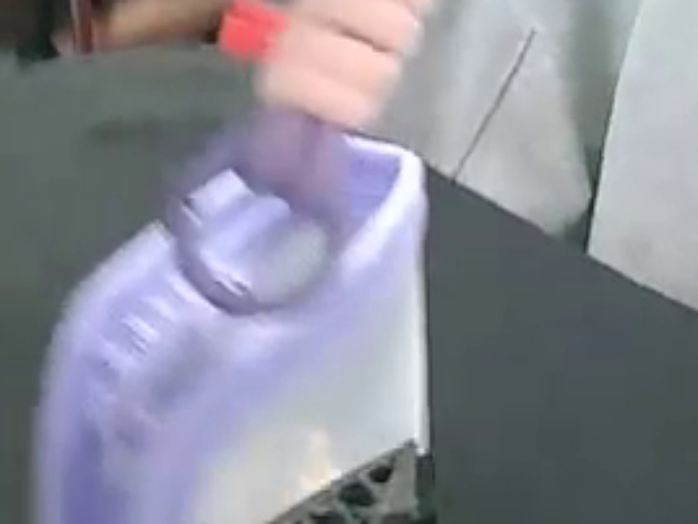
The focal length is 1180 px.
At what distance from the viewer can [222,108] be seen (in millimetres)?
710

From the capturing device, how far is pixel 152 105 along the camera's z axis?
70.2 centimetres

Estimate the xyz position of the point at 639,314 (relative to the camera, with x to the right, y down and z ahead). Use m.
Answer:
(0.142, 0.026, 0.568)

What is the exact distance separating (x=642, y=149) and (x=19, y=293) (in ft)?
1.13

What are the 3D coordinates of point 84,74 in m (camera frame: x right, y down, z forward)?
(-0.153, -0.110, 0.728)

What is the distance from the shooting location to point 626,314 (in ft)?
1.86

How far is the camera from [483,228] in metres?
0.63

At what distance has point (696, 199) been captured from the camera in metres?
0.65

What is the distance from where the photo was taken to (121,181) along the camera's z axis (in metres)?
0.62

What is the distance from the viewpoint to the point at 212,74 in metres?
0.75

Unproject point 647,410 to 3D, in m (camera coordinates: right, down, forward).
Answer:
(0.129, 0.065, 0.501)

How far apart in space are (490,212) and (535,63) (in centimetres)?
12.3

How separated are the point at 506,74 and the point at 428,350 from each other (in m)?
0.26

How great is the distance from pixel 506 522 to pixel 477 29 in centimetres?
37.3

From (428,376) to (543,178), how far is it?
0.25 m

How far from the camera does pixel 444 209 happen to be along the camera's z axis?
0.64 meters

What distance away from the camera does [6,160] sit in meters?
0.63
